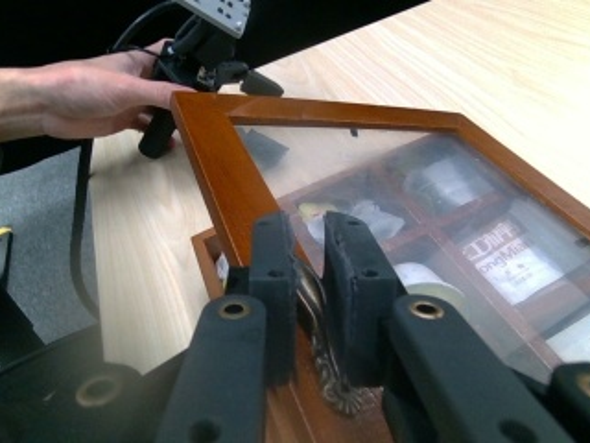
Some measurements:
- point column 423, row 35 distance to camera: 47 centimetres
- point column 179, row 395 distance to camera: 5 centimetres
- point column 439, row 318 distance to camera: 7 centimetres
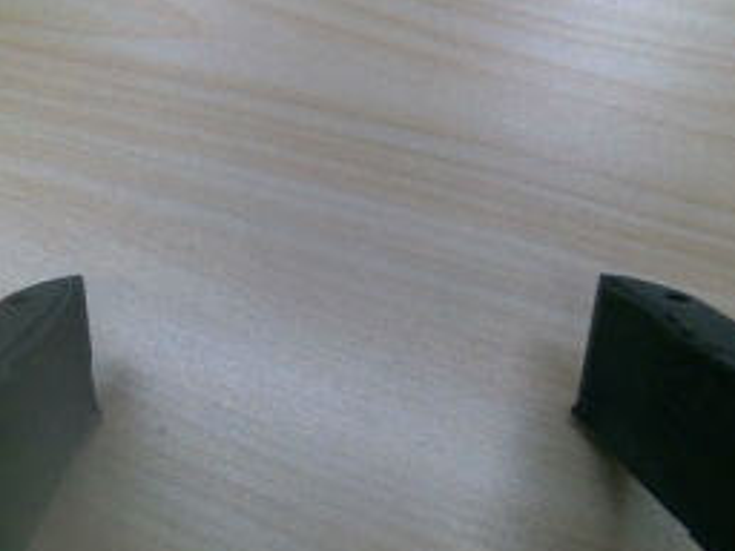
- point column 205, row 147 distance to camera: 12 centimetres
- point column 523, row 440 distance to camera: 11 centimetres
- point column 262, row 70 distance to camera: 14 centimetres
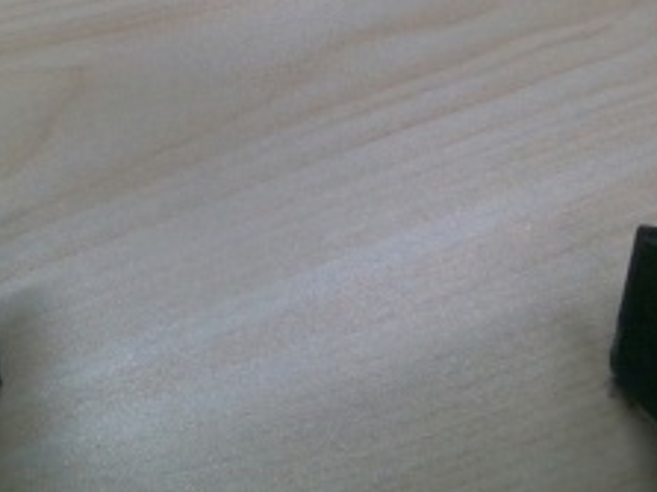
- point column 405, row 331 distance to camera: 11 centimetres
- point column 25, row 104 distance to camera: 11 centimetres
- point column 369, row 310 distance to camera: 11 centimetres
